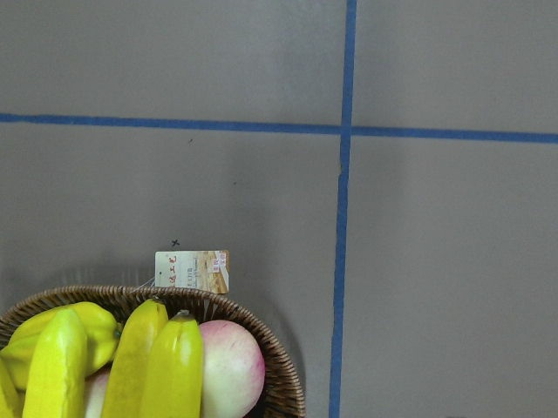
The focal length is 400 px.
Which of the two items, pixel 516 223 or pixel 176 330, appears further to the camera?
pixel 516 223

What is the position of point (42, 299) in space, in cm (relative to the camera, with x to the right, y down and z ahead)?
(-21.9, 8.4, 36.9)

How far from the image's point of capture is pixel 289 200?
1.334ft

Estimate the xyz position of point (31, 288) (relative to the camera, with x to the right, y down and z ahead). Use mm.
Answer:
(-255, 83, 413)

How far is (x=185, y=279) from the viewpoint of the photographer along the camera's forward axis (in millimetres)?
392

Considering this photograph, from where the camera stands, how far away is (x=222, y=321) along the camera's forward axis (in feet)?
1.150

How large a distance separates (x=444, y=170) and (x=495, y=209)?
0.204ft

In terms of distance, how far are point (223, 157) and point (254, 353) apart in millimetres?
195

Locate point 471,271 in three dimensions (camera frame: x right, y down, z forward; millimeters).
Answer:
(185, 62, 390)

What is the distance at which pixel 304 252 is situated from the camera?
1.314 feet

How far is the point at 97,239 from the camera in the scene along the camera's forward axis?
0.414m

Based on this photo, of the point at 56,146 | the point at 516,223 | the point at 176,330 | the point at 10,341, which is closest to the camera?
the point at 176,330

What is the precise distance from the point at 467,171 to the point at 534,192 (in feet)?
0.220

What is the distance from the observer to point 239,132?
0.417 meters

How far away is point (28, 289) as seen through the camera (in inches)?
16.25

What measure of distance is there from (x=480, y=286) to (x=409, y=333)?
83 millimetres

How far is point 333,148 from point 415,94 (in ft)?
0.328

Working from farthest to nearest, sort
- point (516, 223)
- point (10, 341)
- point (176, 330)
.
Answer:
point (516, 223) > point (10, 341) > point (176, 330)

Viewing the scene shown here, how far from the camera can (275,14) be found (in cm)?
42.7

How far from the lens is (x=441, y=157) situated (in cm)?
40.2

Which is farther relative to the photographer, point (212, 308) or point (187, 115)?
point (187, 115)
